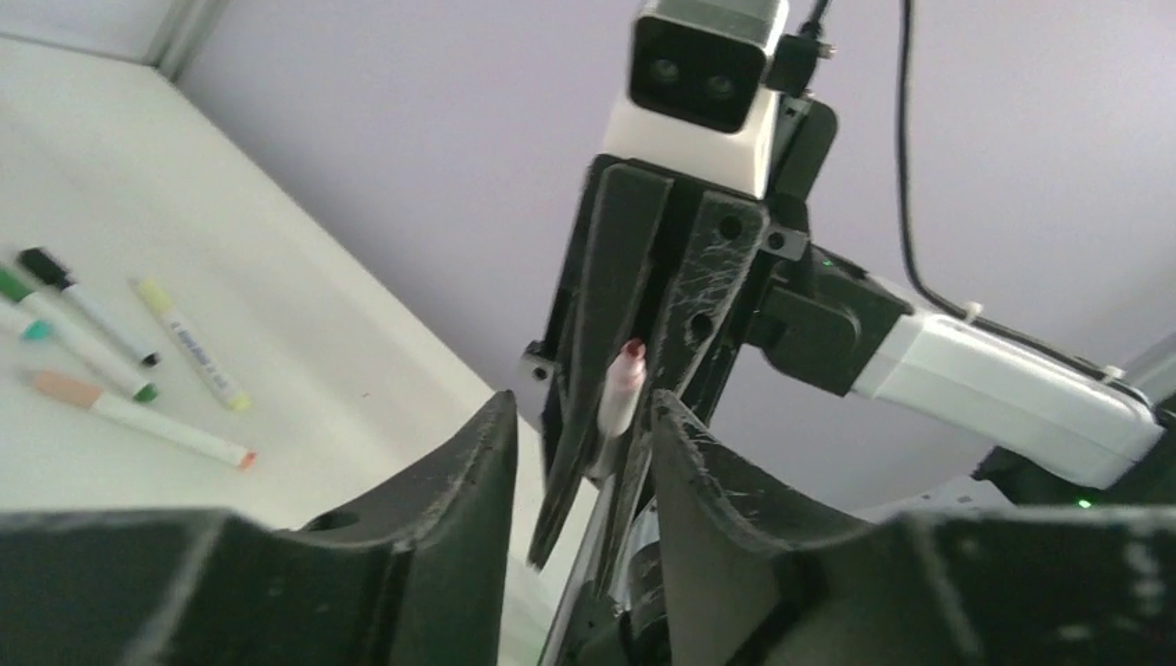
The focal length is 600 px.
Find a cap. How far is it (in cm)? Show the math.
Position in the image: (38, 262)
Opposite edges: (24, 250), (68, 285)
Span in pixels = sqrt((68 - 24)^2 + (285 - 250)^2) = 56 px
Actual span ≈ 3.4 cm
Depth = focal length * actual span / span in pixels = 600 * 3.4 / 56 = 36.4 cm
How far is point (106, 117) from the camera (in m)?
0.547
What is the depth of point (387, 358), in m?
0.591
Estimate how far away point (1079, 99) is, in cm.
56.0
